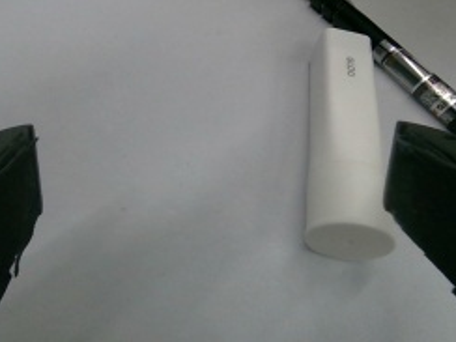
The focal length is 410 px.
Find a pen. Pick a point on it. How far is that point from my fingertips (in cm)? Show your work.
Where the fingertips would meet: at (204, 144), depth ≈ 11.4 cm
Pen: at (455, 113), depth ≈ 16.2 cm
Ahead = object depth - fingertip depth = 16.2 - 11.4 = 4.8 cm
Right of the fingertips ≈ 10.5 cm
Down from the fingertips ≈ -0.9 cm
Straight-line distance = √(ahead² + right² + down²) = √(4.8² + 10.5² + (-0.9)²) = 11.6 cm
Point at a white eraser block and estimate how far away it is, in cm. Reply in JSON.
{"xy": [346, 217], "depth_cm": 11.4}
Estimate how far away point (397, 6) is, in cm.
21.4
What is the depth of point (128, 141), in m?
0.148
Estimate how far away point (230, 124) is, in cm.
15.7
